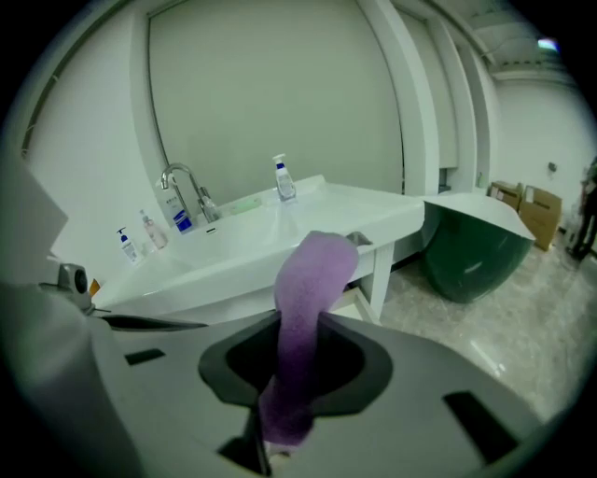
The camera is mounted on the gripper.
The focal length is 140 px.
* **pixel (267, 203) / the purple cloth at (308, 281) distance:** 49.9 cm.
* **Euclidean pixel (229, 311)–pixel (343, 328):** 24.0 cm.
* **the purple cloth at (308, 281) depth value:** 10.1 cm.
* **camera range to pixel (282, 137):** 65.2 cm.
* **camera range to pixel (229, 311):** 23.3 cm.
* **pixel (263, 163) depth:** 69.1 cm.
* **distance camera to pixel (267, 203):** 54.6 cm.
